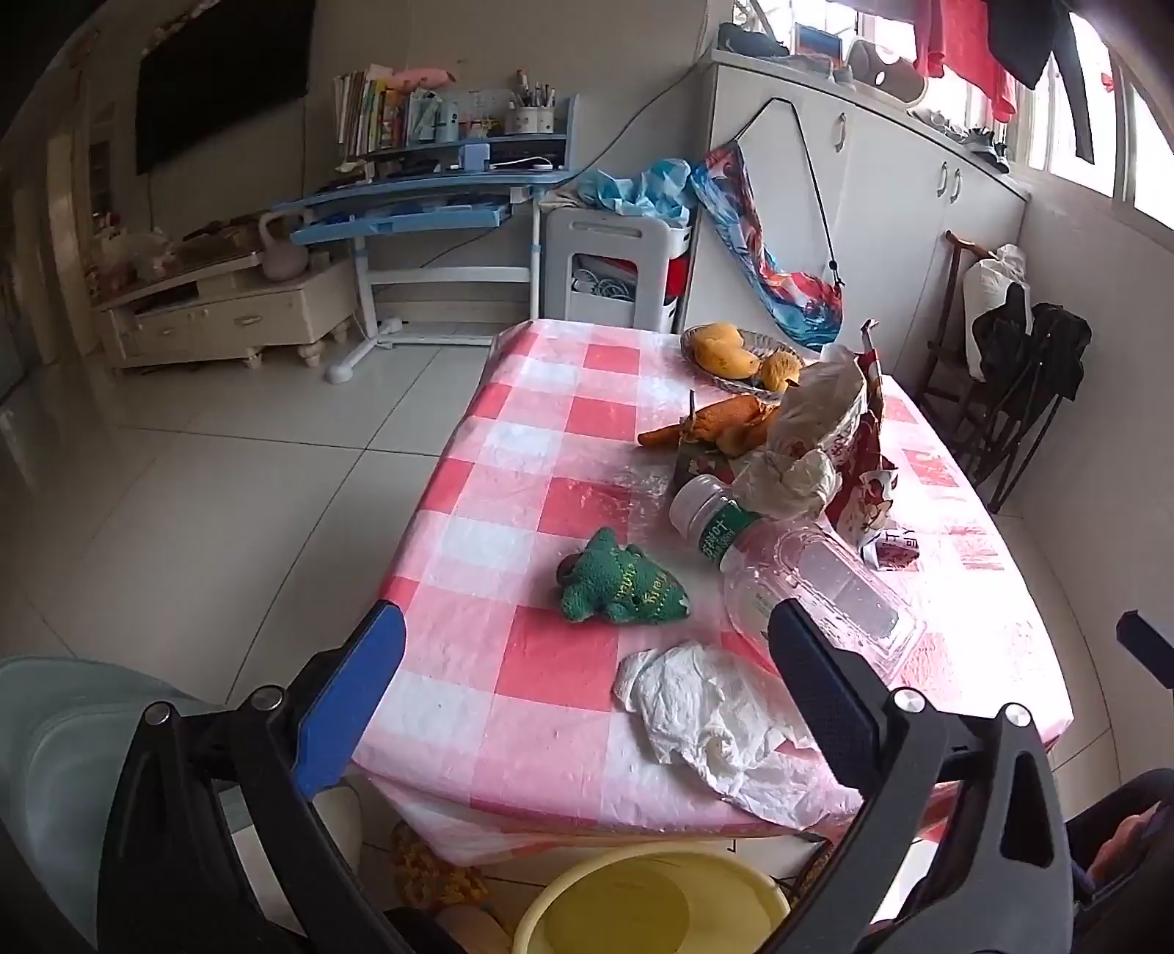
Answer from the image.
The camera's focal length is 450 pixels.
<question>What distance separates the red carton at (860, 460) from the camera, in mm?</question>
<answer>Estimated at 208 millimeters.</answer>
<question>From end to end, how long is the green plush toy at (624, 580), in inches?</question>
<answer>close to 2.5 inches</answer>
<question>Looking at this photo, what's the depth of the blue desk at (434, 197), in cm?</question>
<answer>Maybe 91.9 centimeters.</answer>
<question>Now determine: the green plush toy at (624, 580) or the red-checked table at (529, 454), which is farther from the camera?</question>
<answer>The red-checked table is the more distant one.</answer>
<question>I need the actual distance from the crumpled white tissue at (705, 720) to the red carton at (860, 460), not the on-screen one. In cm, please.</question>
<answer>It's about 15.5 centimeters.</answer>
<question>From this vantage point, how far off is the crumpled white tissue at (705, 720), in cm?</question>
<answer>19.2 centimeters or so.</answer>
